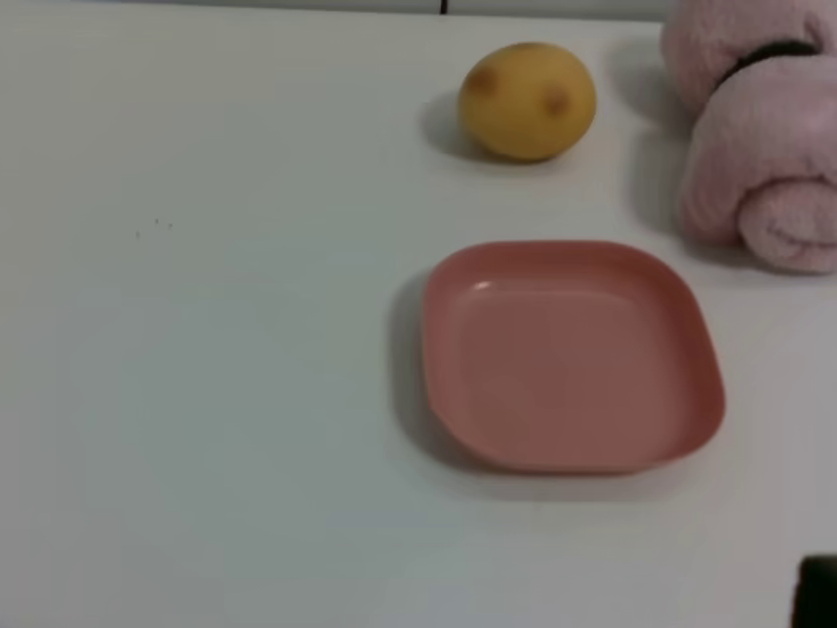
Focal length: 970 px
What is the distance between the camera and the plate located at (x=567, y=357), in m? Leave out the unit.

0.46

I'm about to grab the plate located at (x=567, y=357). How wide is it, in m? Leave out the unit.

0.13

